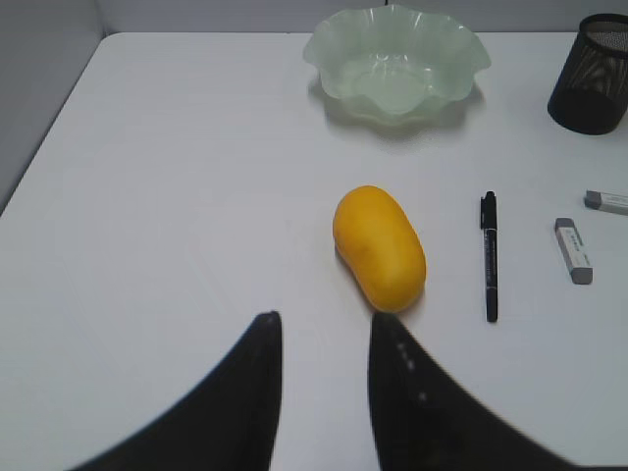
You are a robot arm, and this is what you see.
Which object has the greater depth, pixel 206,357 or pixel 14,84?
Pixel 14,84
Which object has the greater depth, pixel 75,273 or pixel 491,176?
Pixel 491,176
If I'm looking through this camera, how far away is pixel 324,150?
528 millimeters
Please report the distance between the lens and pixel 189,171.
506 millimeters
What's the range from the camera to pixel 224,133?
546 millimeters
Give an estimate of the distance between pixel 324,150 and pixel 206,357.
257 millimeters
